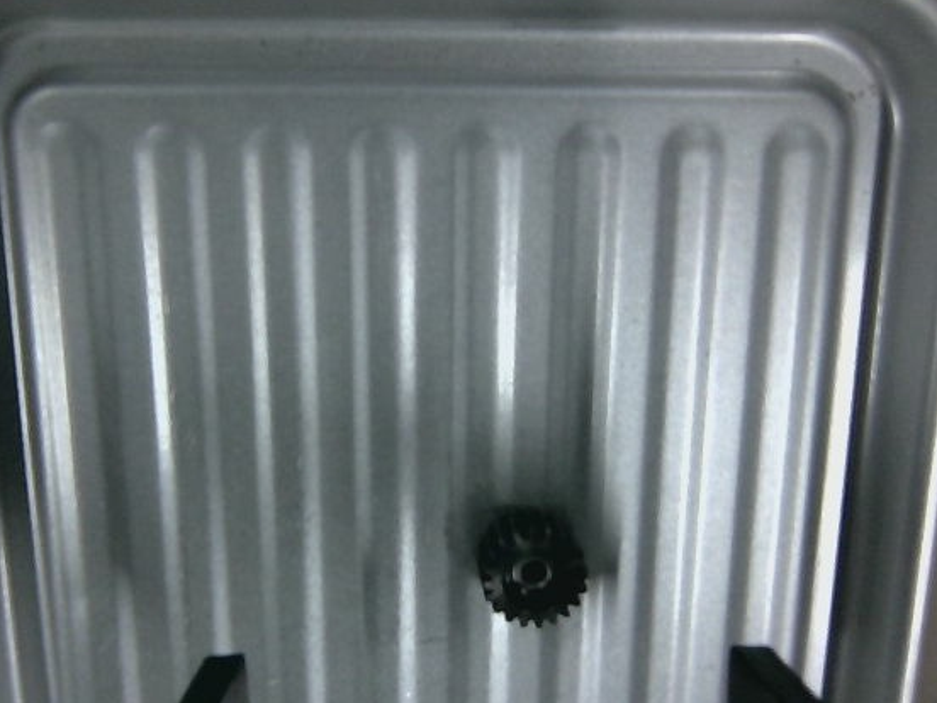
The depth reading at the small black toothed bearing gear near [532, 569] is 158 mm.
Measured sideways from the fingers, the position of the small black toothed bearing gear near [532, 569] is 10 mm to the right.
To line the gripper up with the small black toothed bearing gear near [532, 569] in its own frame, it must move 21 mm up.
